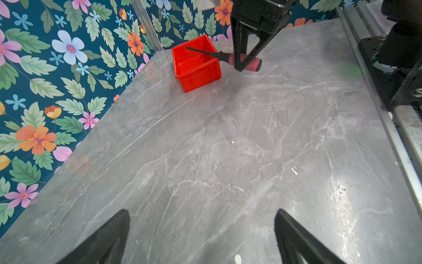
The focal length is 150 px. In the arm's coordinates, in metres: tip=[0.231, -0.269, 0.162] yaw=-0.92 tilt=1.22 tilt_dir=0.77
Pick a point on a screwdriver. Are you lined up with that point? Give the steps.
Screwdriver: pixel (252, 65)
Going straight down, the gripper lands at: (241, 245)
Error right in the picture ≈ 0.071 m
Error up in the picture ≈ 0.227 m
Picture right, in the arm's axes = (cos(yaw), sin(yaw)) = (cos(-0.92), sin(-0.92)) = (0.606, -0.796)
Picture up, in the arm's axes = (-sin(yaw), cos(yaw)) = (0.796, 0.606)
Move = error right * picture right + error up * picture up = 0.071 * (0.606, -0.796) + 0.227 * (0.796, 0.606) = (0.224, 0.081) m
Goal = tip + move = (0.231, -0.269) + (0.224, 0.081) = (0.455, -0.188) m
Length of the move = sqrt(0.224^2 + 0.081^2) = 0.238 m
Lined up (within 0.02 m)? 0.238 >= 0.02, so no
